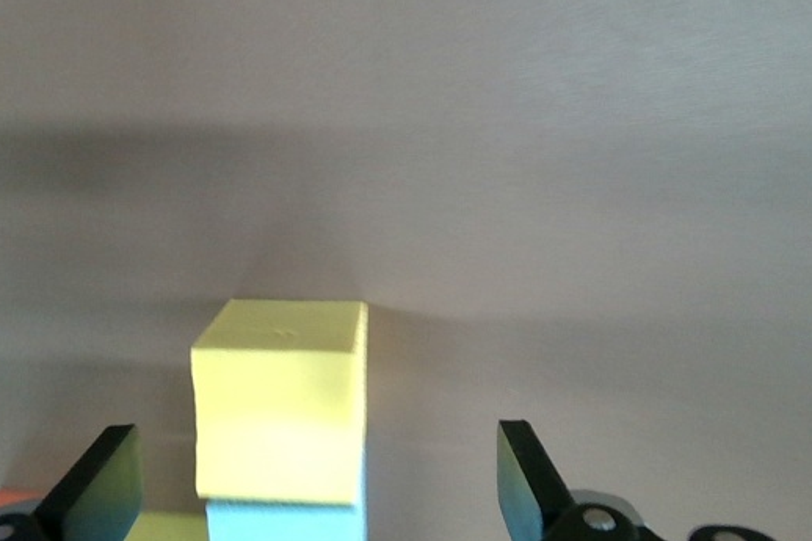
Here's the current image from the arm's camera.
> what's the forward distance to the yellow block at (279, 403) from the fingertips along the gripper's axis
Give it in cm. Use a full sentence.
Ignoring sideways offset, the yellow block at (279, 403) is ahead of the fingertips along the approach axis by 5.7 cm.
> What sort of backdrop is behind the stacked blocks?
It is a plain greyish surface with soft shadows across it.
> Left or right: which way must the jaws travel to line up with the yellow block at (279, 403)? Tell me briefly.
The yellow block at (279, 403) lies to the gripper's left.
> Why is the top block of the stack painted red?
It's yellow, not red
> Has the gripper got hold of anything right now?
No, nothing
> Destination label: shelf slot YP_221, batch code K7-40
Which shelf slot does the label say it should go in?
It should go in shelf slot YP_221.
